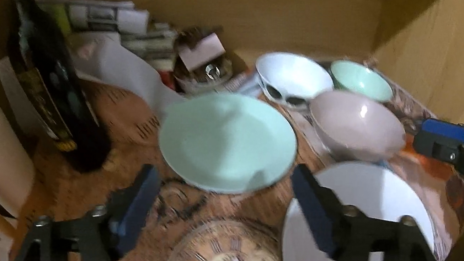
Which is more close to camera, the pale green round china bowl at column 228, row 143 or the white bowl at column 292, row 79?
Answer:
the pale green round china bowl
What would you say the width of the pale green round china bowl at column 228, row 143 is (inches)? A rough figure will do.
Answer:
7 inches
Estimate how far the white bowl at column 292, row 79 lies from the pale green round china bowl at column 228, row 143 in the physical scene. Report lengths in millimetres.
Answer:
209 millimetres
